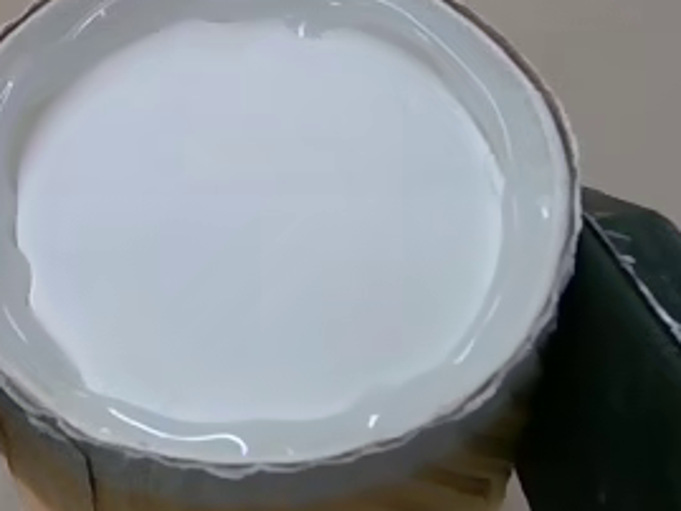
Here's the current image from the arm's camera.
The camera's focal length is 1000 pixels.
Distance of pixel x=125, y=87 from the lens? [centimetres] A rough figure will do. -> Depth: 9 cm.
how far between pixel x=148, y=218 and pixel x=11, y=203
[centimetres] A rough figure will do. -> I'd say 1 cm.
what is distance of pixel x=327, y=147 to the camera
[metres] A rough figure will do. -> Somewhere near 0.09 m.
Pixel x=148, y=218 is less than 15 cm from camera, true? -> Yes.
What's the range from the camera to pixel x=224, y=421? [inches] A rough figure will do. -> Somewhere near 3 in.
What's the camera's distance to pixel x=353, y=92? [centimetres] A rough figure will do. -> I'd say 9 cm.
